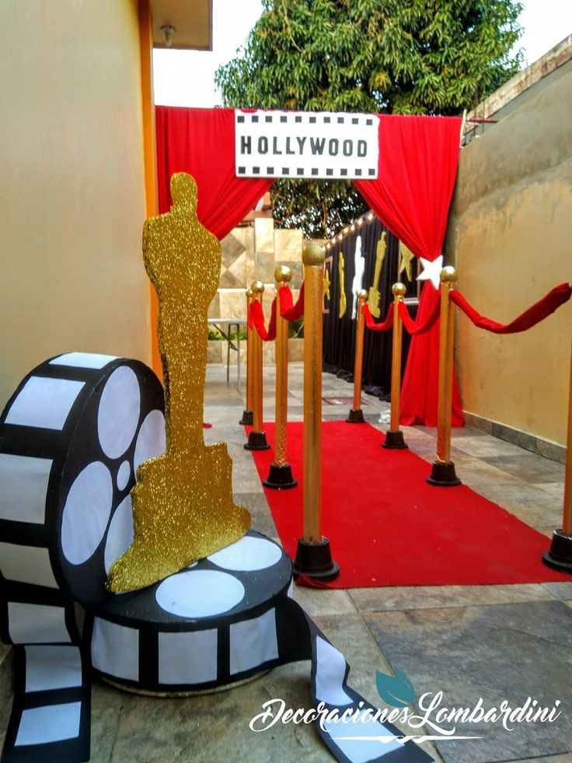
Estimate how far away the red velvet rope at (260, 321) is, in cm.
407.8
